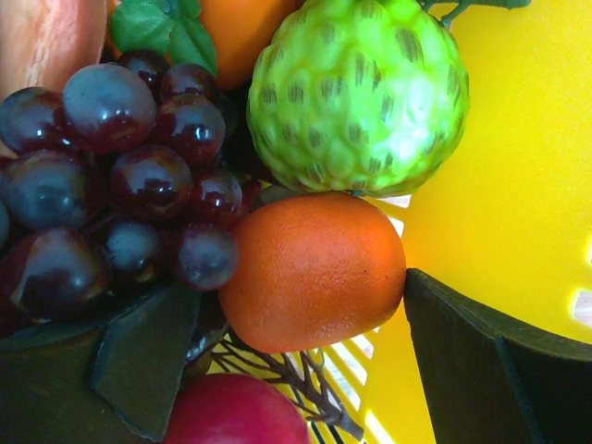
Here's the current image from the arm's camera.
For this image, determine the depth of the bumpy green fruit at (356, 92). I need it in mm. 102 millimeters from the camera.
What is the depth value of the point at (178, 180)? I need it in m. 0.097 meters, roughly.
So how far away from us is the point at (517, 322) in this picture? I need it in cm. Estimated at 8.9 centimeters.
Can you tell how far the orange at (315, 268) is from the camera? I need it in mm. The camera is 122 millimeters from the orange at (315, 268).
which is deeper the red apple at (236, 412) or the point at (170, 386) The farther one is the red apple at (236, 412).
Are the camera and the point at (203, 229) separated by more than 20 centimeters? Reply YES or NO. NO
